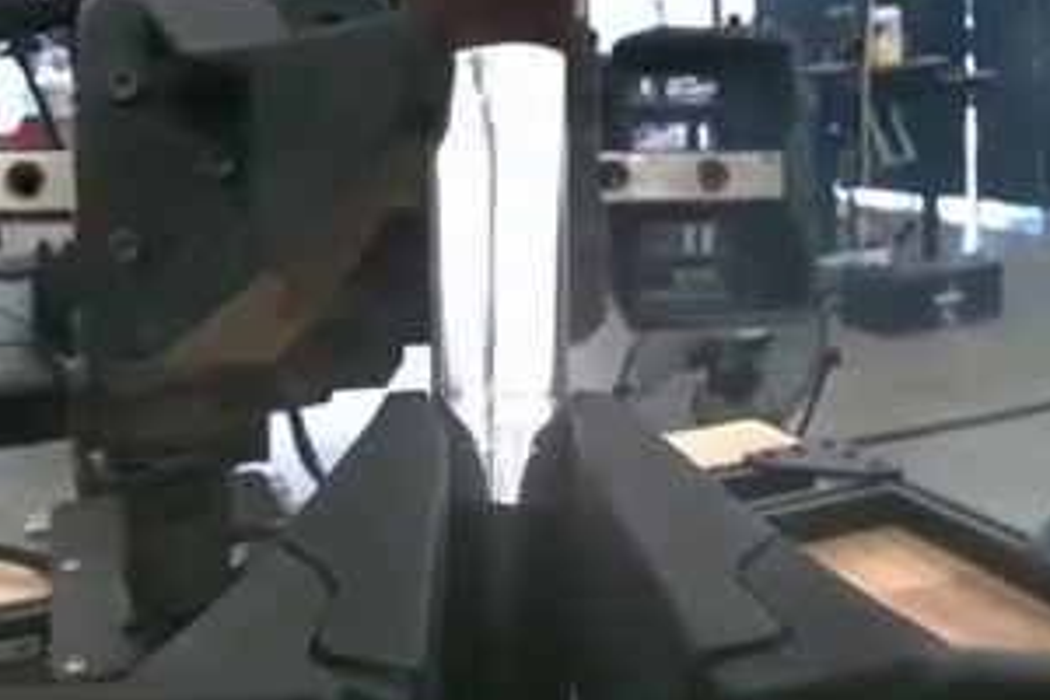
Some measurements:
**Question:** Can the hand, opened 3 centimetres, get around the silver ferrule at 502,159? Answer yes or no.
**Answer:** yes

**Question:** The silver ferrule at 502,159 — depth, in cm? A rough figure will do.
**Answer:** 10 centimetres

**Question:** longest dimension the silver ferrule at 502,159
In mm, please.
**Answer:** 40 millimetres

